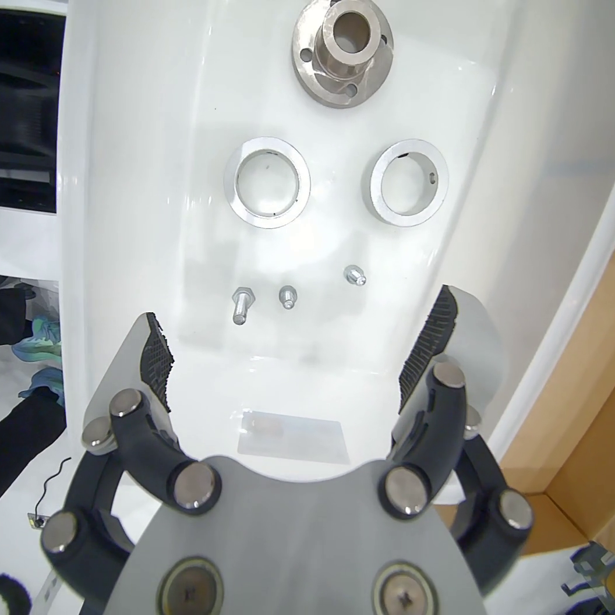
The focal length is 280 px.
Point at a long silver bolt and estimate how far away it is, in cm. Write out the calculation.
Pixel: (243, 297)
Endpoints: (244, 287), (244, 323)
Apparent size = 323 - 287 = 36 px
Real size ≈ 2.5 cm
Depth = focal length · real size / apparent size = 280 · 2.5 / 36 = 19.4 cm
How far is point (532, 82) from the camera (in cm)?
16.3
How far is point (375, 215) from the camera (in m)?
0.179
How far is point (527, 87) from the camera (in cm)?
16.4
